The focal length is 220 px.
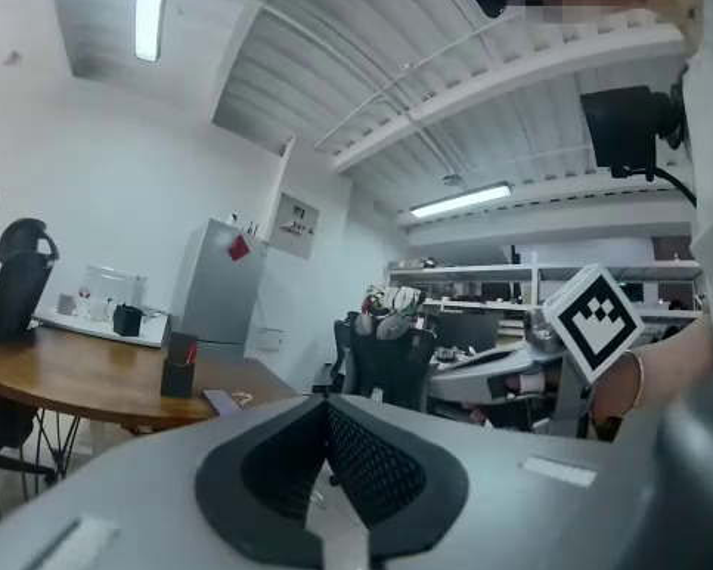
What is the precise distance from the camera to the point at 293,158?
2245mm

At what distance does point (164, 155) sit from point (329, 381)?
305.4cm

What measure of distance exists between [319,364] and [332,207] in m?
1.899

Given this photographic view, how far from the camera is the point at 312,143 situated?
242.2cm

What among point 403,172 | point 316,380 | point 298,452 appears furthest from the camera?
point 403,172

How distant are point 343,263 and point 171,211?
204.0 cm

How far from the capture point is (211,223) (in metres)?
1.307

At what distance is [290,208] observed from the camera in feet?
7.298

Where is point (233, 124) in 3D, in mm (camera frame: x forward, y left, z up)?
(1951, 1312, 1822)

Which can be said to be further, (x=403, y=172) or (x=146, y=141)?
(x=403, y=172)

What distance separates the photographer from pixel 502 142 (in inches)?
75.81

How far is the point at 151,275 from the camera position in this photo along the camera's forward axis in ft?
4.677

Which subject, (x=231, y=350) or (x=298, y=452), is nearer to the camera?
(x=298, y=452)

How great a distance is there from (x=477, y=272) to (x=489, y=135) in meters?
1.548

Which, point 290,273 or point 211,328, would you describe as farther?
point 290,273

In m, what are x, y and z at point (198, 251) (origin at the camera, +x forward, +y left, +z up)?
(1.265, 1.052, 0.232)

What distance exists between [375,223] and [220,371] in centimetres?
312.9

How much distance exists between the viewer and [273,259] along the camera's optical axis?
210.0cm

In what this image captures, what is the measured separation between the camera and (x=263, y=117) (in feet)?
6.596

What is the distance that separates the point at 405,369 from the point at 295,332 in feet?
4.646

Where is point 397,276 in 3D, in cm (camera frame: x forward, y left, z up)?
(354.5, -65.8, 13.0)

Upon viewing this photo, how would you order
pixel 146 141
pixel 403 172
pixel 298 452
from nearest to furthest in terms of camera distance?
pixel 298 452 < pixel 146 141 < pixel 403 172

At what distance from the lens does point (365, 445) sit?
75 mm
